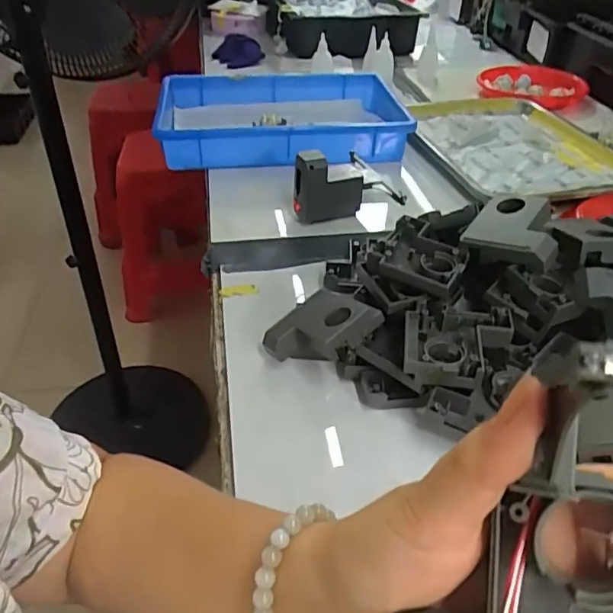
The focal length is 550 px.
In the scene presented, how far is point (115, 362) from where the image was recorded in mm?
1460

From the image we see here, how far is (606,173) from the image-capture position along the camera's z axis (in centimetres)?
77.2

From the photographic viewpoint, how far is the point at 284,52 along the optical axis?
4.483 feet

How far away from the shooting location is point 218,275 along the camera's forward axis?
59.8 cm

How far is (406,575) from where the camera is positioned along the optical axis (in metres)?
0.159

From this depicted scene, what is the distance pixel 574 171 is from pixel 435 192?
195mm

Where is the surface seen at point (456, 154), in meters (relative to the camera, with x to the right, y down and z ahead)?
(0.236, -0.240, 0.865)

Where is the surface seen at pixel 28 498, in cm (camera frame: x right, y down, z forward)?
(-13.2, 9.1, 26.0)

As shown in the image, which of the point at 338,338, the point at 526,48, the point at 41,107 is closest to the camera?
the point at 338,338

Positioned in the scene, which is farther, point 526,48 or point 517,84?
point 526,48

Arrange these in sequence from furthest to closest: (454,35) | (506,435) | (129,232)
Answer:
1. (129,232)
2. (454,35)
3. (506,435)

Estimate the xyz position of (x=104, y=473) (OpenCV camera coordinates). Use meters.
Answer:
(-0.116, 0.096, 0.315)

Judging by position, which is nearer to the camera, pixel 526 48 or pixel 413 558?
pixel 413 558

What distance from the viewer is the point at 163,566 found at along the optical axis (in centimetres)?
25.2

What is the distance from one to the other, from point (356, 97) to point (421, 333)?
26.17 inches

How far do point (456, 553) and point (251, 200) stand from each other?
0.675 m

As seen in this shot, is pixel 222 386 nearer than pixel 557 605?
No

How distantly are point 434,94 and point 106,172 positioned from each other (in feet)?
3.664

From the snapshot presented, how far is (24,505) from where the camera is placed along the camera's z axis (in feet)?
0.849

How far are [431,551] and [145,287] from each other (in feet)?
5.686

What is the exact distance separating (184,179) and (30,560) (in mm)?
1279

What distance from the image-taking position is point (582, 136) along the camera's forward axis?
2.890ft

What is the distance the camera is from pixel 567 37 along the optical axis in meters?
1.126
